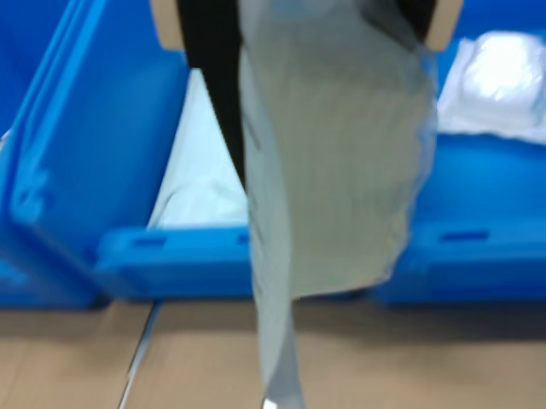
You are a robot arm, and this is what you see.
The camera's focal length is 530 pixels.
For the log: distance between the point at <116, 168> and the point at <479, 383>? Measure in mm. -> Somewhere around 225 mm.
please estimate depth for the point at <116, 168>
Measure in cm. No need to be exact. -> Somewhere near 31 cm.
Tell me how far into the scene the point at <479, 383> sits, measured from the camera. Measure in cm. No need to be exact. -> Approximately 25 cm.
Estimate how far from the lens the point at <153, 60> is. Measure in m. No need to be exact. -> It's roughly 0.36 m from the lens.
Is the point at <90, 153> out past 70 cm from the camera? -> No.
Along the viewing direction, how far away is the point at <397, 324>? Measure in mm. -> The camera is 281 mm from the point at <397, 324>.
